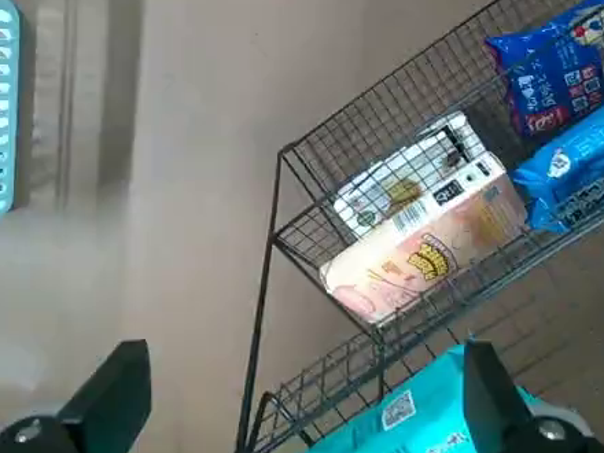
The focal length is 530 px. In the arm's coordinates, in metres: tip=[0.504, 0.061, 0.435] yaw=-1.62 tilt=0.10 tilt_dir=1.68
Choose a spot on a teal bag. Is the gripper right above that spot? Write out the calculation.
Teal bag: pixel (422, 420)
Spot straight below the gripper: (370, 158)
Error right in the image ≈ 0.036 m
Error up in the image ≈ -0.055 m
Image right, in the arm's axes = (cos(yaw), sin(yaw)) = (cos(-1.62), sin(-1.62)) = (-0.049, -0.999)
Image up, in the arm's axes = (-sin(yaw), cos(yaw)) = (0.999, -0.049)
Move = error right × image right + error up × image up = 0.036 × (-0.049, -0.999) + (-0.055) × (0.999, -0.049) = (-0.057, -0.033) m
New position = tip + move = (0.504, 0.061) + (-0.057, -0.033) = (0.447, 0.028) m
Length of the move = √((-0.057)² + (-0.033)²) = 0.066 m
Lined up (within 0.02 m)? 0.066 ≥ 0.02, so no
